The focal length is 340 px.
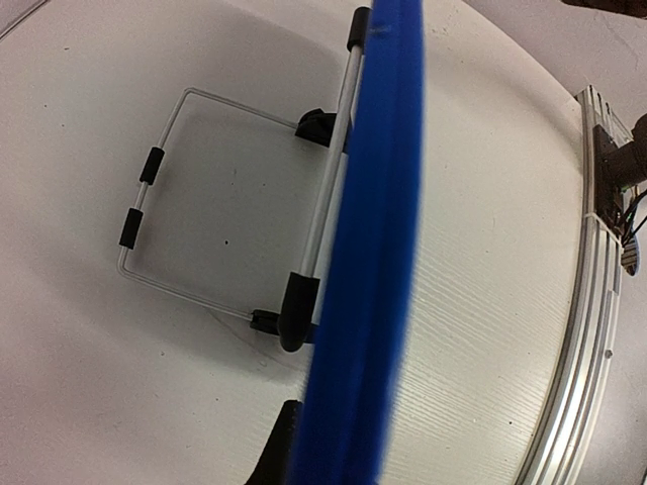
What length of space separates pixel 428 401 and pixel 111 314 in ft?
0.81

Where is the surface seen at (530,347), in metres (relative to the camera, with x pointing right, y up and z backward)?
(0.215, -0.111, -0.285)

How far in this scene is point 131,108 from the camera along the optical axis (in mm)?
250

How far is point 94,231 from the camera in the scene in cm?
21.7

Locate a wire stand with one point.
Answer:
[202, 192]

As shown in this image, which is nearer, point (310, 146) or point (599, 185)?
point (310, 146)

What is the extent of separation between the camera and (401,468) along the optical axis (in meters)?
0.22

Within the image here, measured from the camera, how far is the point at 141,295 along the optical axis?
0.21 meters

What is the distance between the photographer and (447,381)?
0.25 m

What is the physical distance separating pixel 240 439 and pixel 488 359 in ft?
0.72

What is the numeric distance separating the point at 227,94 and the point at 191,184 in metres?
0.09

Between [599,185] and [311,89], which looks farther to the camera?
[599,185]

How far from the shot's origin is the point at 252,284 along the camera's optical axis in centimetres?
23.8

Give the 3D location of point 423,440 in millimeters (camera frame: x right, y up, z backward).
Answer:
(87, -164, -234)

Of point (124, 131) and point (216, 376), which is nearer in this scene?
point (216, 376)

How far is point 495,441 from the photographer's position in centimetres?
24.9

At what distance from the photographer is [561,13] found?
0.37m

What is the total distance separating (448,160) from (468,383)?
21.0 cm
